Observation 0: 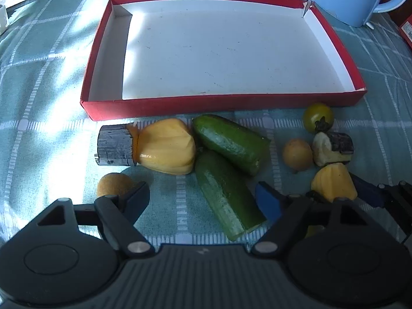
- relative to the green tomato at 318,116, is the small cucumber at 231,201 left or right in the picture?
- Left.
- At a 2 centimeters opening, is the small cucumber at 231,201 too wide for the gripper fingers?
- Yep.
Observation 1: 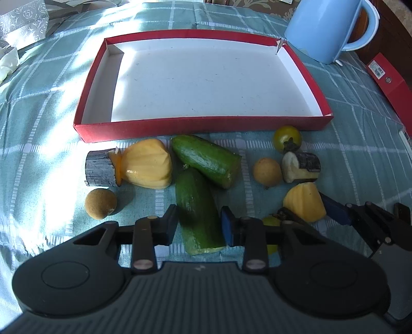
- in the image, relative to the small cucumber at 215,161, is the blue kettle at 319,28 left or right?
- Right.
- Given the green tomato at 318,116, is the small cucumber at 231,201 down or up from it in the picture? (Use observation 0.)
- Down.
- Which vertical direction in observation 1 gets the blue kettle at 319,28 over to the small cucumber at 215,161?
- Down.
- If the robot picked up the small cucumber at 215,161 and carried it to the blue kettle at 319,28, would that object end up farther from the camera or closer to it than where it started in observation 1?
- Farther.
